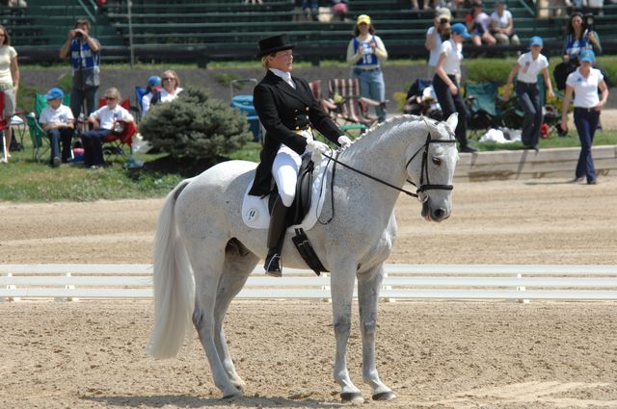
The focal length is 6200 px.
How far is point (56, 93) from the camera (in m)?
77.530
